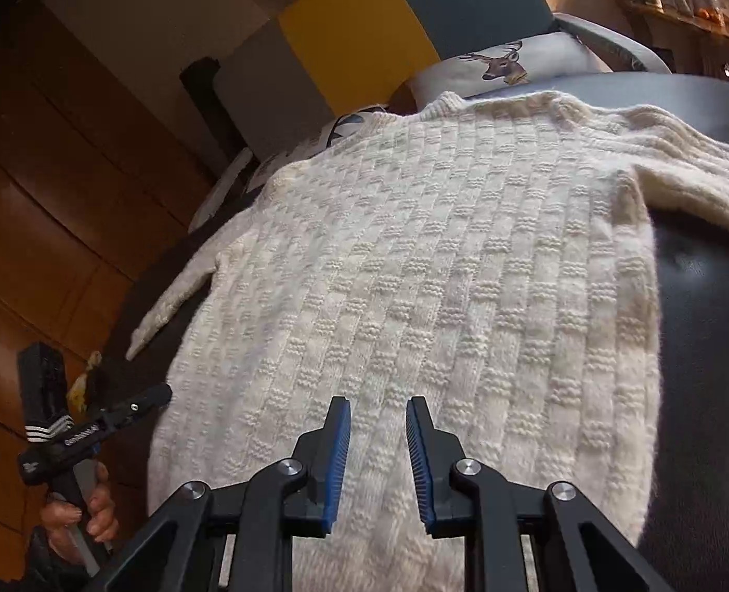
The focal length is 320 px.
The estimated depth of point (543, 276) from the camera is 6 inches.
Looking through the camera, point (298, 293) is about 10 inches away.
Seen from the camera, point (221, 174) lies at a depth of 60 inches.
